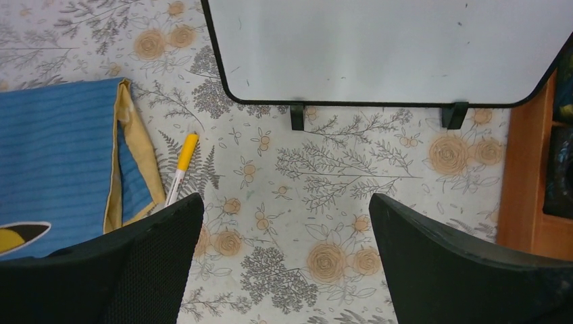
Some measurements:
proximity winner pixel (189, 211) vs pixel (126, 308)	pixel (126, 308)
pixel (253, 114) camera range	331 millimetres
viewer distance to pixel (1, 210)	323 millimetres
camera range to pixel (149, 106)	342 millimetres
proximity winner pixel (392, 53) vs pixel (302, 235)	pixel (392, 53)
